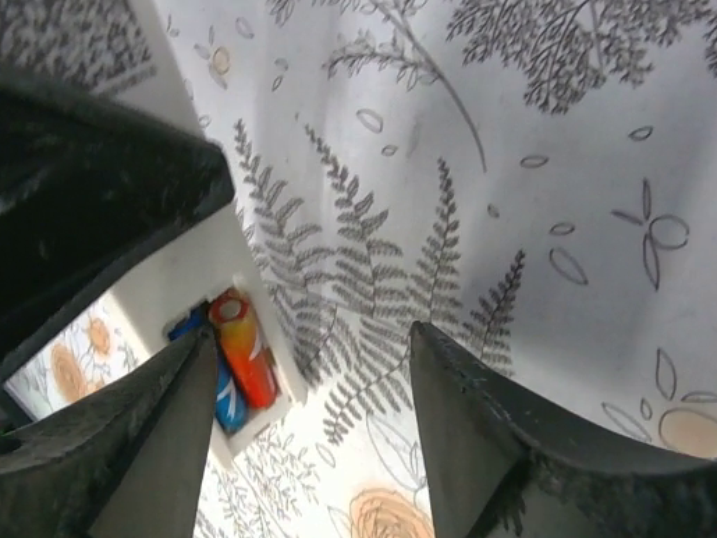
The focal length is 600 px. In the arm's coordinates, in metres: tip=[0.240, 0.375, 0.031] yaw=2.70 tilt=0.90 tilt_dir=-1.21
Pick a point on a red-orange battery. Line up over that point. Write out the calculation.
Red-orange battery: at (230, 311)
Spot straight below the gripper: (376, 308)
Offset right in the image ~ -0.019 m
Offset up in the image ~ 0.005 m
Image right, in the arm's axes = (cos(yaw), sin(yaw)) = (cos(2.70), sin(2.70)) = (-0.904, 0.427)
Image up, in the arm's axes = (-sin(yaw), cos(yaw)) = (-0.427, -0.904)
Move = offset right * image right + offset up * image up = -0.019 * (-0.904, 0.427) + 0.005 * (-0.427, -0.904) = (0.015, -0.013) m
Goal = tip + move = (0.240, 0.375) + (0.015, -0.013) = (0.255, 0.362) m
Length of the move = sqrt(0.015**2 + (-0.013)**2) = 0.01985 m
Lined up to begin with (within 0.02 m)? 0.01985 < 0.02, so yes
